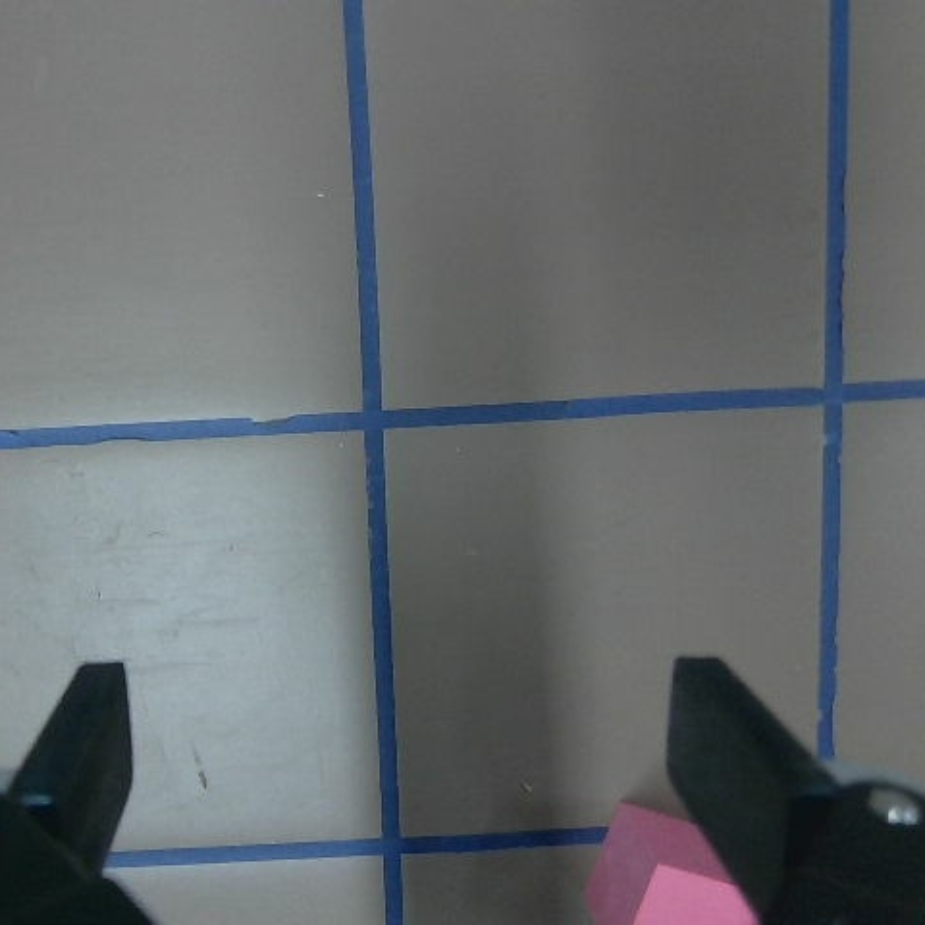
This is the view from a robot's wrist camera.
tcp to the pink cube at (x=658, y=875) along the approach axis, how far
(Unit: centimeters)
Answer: 23.8 cm
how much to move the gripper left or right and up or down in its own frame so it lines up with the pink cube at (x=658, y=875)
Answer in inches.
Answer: 5.5 in right, 8.4 in down
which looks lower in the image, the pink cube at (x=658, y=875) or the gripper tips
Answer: the pink cube at (x=658, y=875)
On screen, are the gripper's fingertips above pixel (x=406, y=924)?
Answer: yes
